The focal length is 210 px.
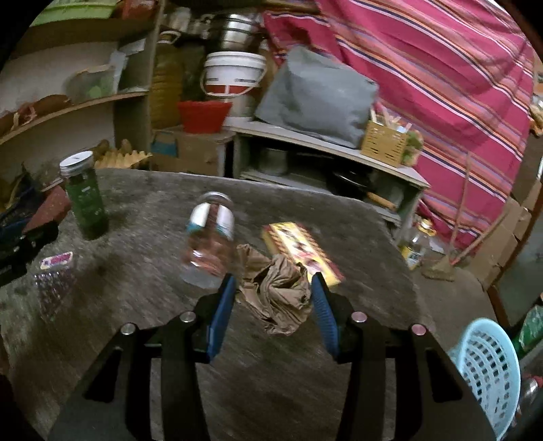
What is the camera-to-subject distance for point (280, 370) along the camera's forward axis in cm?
15.4

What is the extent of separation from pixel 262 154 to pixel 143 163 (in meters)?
0.493

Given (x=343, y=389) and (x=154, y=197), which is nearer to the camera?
(x=343, y=389)

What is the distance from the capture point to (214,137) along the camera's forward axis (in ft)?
2.211

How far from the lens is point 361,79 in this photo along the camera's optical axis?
58.2cm

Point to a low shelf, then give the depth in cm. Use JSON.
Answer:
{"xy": [322, 142], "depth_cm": 70.9}

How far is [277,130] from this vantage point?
755mm

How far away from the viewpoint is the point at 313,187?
0.847m

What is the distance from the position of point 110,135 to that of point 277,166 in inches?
31.92

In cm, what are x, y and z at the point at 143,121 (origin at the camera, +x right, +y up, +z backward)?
(-51.3, 40.0, -64.0)

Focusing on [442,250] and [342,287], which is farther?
[442,250]

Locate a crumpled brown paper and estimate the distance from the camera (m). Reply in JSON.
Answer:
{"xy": [277, 295], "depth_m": 0.103}

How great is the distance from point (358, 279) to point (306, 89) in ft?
2.329

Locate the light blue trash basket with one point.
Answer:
(489, 370)

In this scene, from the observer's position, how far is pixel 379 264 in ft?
0.929

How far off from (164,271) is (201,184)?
21.5 centimetres

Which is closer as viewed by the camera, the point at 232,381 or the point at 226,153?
the point at 232,381

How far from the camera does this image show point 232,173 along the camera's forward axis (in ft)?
2.689

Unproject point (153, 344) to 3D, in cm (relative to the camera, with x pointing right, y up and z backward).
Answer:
(-4.6, -4.7, -6.1)

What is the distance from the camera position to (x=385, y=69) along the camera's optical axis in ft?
2.319

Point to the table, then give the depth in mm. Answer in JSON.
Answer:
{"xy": [136, 271], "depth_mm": 215}
